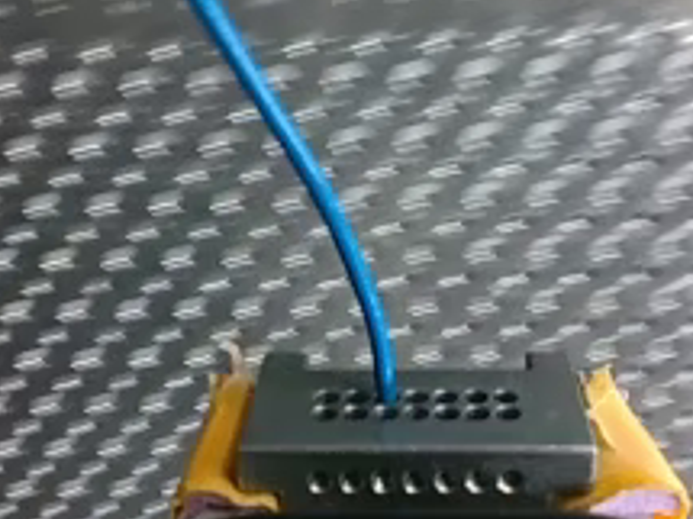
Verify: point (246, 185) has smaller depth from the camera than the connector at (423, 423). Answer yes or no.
No.

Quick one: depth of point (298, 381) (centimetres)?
Roughly 13.6 cm.

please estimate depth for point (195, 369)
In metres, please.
Close to 0.345 m.

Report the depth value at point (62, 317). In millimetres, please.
That's 337 mm.

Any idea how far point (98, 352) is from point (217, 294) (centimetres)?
Roughly 5.0 cm.

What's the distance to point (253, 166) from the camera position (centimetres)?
Looks like 30.4 cm.

